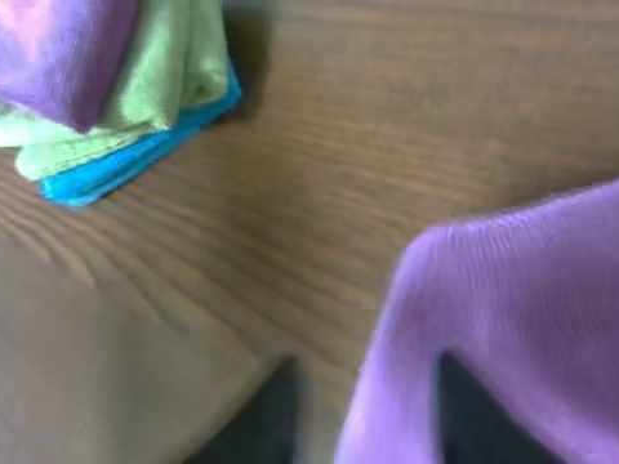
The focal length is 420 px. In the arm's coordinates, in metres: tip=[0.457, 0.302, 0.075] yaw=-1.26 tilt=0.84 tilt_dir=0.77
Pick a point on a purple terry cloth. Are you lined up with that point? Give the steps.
Purple terry cloth: pixel (595, 295)
Going straight down, the gripper lands at: (452, 374)
Gap right in the image ≈ 0.052 m
Gap up in the image ≈ 0.025 m
Image right, in the arm's axes = (cos(yaw), sin(yaw)) = (cos(-1.26), sin(-1.26)) = (0.306, -0.952)
Image up, in the arm's axes = (-sin(yaw), cos(yaw)) = (0.952, 0.306)
Move = gap right × image right + gap up × image up = 0.052 × (0.306, -0.952) + 0.025 × (0.952, 0.306) = (0.040, -0.042) m
Target = tip + move = (0.457, 0.302) + (0.040, -0.042) = (0.497, 0.260) m
Distance to move = √(0.040² + (-0.042)²) = 0.058 m
Lined up (within 0.02 m)? 0.058 ≥ 0.02, so no
